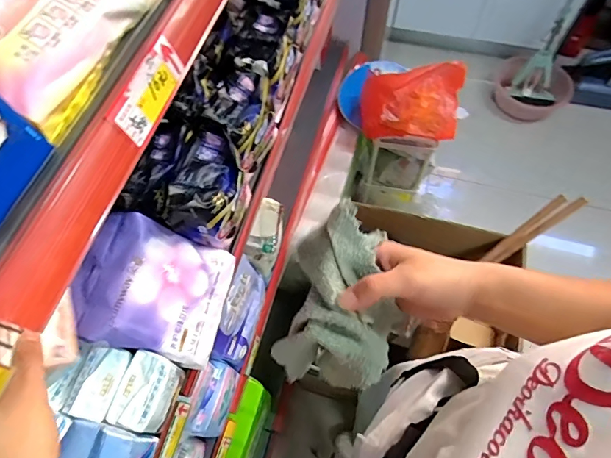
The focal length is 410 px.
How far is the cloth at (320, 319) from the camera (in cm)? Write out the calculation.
Endpoints: (342, 200), (296, 380)
Physical size ≈ 17.0 cm
Apparent size = √((342 - 296)² + (380 - 200)²) = 186 px
Distance = focal length · physical size / apparent size = 410 · 17.0 / 186 = 37.5 cm
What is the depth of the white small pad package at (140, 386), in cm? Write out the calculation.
Endpoints: (162, 355), (128, 430)
Physical size ≈ 9.9 cm
Apparent size = √((162 - 128)² + (430 - 355)²) = 82 px
Distance = focal length · physical size / apparent size = 410 · 9.9 / 82 = 49.5 cm
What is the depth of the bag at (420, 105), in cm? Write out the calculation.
Endpoints: (360, 102), (459, 102)
Physical size ≈ 28.3 cm
Apparent size = 459 - 360 = 99 px
Distance = focal length · physical size / apparent size = 410 · 28.3 / 99 = 117.2 cm
